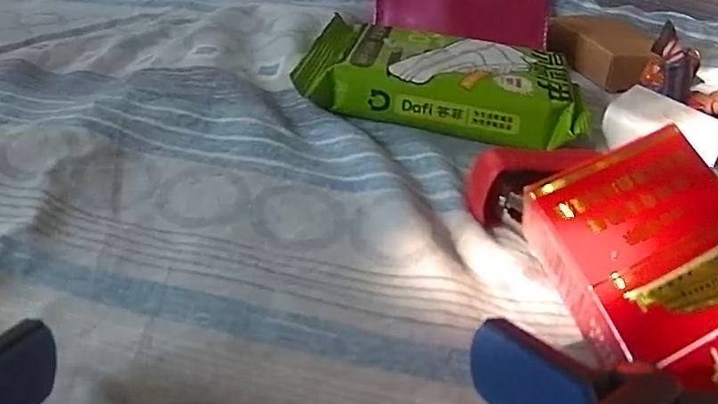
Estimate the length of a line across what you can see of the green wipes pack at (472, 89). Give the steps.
Physical size ≈ 12.7 cm
Endpoints: (302, 59), (586, 110)
Apparent size = √((586 − 302)² + (110 − 59)²) = 289 px
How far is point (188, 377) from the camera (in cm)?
16.2
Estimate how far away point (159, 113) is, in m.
0.276
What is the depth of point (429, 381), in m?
0.163
